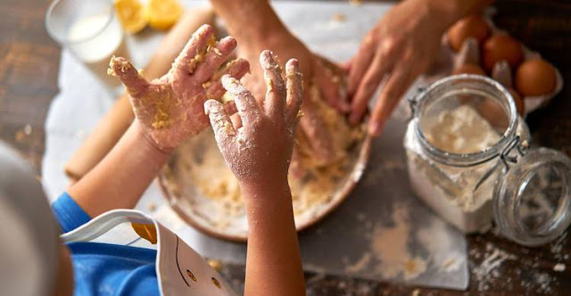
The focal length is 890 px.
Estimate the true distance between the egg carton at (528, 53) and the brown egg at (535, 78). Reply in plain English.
Roughly 0.08 m.
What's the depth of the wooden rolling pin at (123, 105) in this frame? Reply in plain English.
Close to 1.24 m.
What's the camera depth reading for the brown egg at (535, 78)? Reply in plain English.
I'd estimate 1.20 m.
